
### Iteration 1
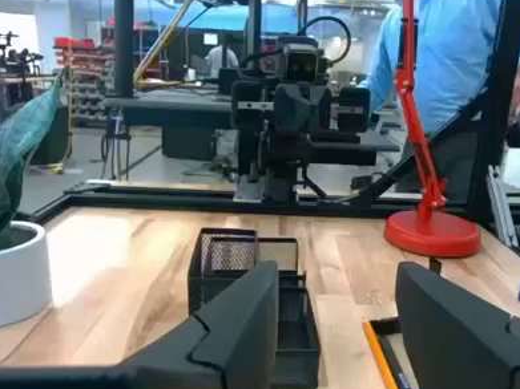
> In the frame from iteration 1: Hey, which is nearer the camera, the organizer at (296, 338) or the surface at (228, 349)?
The surface at (228, 349), by the look of it.
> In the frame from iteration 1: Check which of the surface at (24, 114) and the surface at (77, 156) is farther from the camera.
The surface at (77, 156) lies farther out.

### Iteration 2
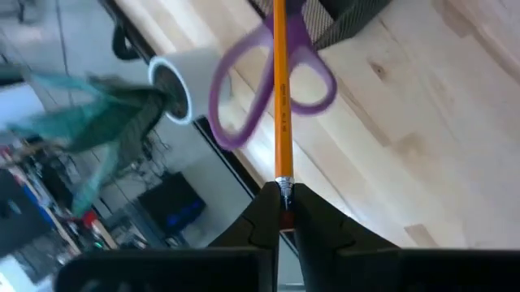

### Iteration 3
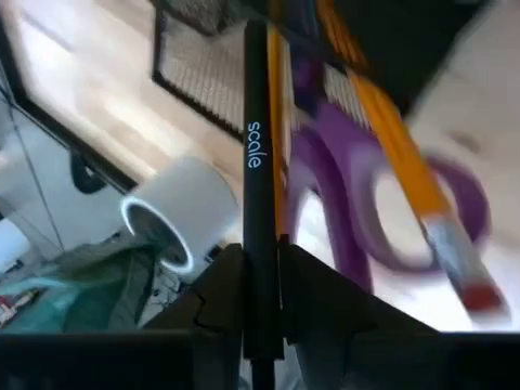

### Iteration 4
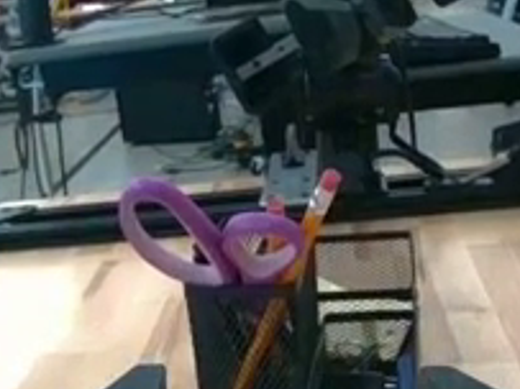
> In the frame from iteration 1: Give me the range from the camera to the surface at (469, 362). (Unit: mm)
Somewhere near 66 mm.
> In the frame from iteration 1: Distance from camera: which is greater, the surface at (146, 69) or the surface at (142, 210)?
It's the surface at (146, 69).
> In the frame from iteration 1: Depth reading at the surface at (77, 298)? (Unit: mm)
Around 476 mm.
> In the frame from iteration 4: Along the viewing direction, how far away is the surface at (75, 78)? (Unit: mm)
It's about 1100 mm away.
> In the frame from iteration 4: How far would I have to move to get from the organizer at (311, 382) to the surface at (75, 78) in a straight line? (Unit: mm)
roughly 795 mm
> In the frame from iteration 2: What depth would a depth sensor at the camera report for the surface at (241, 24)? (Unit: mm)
Maybe 322 mm.
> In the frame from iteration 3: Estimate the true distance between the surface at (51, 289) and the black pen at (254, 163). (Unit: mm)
Best guess: 256 mm.
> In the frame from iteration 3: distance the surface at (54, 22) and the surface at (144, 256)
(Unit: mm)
Around 264 mm.
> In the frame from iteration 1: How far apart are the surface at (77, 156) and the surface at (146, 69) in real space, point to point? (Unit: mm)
About 2498 mm apart.
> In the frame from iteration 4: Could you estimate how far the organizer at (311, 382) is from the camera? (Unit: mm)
Roughly 391 mm from the viewpoint.
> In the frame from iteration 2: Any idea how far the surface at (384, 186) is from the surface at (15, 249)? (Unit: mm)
About 3244 mm.
